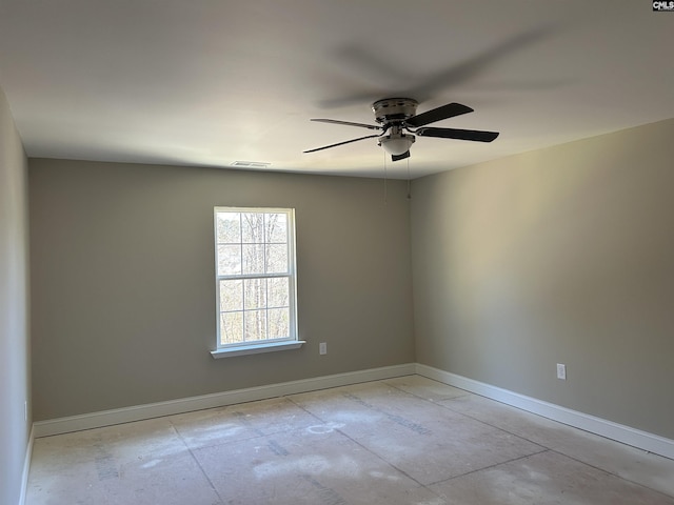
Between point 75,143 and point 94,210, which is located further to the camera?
point 94,210

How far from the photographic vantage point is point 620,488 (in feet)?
9.51

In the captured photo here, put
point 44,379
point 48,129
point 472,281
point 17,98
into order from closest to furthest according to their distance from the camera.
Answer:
point 17,98
point 48,129
point 44,379
point 472,281

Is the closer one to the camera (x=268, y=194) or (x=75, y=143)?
(x=75, y=143)

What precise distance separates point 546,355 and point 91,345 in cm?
384

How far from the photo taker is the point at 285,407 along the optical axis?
4.56 m

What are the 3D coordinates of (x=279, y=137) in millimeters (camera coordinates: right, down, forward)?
(-404, -811, 3486)

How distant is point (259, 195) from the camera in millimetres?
4926

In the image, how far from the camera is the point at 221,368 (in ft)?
15.5

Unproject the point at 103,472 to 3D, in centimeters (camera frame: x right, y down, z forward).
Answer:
(-154, 146, 327)

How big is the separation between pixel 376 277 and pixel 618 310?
99.0 inches

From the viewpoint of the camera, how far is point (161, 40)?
1868 millimetres

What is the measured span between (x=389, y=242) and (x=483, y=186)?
1298 millimetres

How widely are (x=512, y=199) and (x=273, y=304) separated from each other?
2.53 meters

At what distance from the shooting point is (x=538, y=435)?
377cm

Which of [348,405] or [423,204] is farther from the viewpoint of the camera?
[423,204]

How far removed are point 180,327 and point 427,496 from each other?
2.68m

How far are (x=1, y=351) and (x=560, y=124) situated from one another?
3487mm

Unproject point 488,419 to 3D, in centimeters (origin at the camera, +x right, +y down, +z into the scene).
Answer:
(127, 140, 415)

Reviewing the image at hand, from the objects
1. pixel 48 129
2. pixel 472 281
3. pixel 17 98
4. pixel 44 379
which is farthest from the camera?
pixel 472 281

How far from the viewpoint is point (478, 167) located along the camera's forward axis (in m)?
4.81

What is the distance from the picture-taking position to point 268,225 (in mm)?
5098

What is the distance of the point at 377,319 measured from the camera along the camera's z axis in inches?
217
